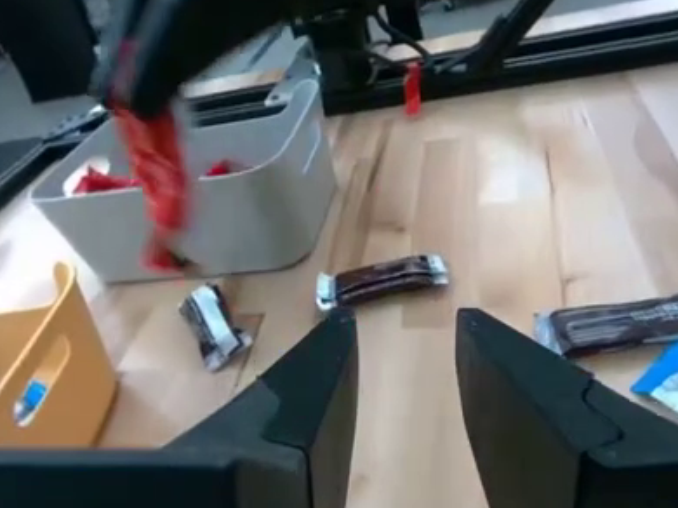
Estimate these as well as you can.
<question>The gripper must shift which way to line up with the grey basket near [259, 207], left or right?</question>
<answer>left</answer>
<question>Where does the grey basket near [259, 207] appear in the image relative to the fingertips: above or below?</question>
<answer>above</answer>
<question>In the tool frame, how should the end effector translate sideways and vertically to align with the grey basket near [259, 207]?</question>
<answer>left 0.070 m, then down 0.049 m</answer>
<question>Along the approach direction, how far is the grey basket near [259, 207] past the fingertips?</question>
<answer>0.236 m</answer>
